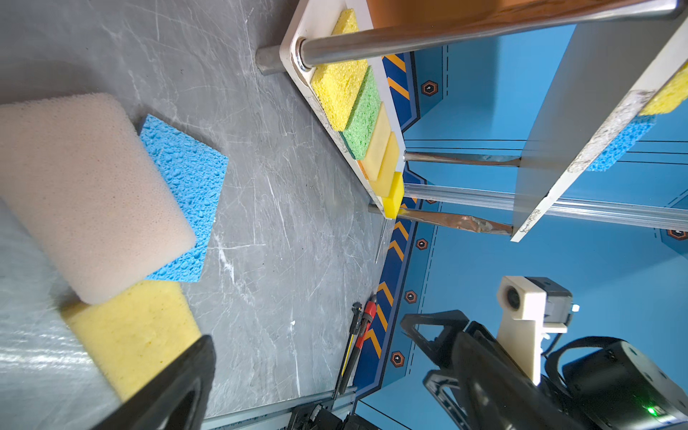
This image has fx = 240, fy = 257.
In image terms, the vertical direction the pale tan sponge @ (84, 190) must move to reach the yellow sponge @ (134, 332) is down.
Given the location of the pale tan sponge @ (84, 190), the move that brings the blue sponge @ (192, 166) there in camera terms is 2.0 centimetres left, 2.7 centimetres down and 7.6 centimetres back.
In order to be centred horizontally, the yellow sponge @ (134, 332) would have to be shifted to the right.
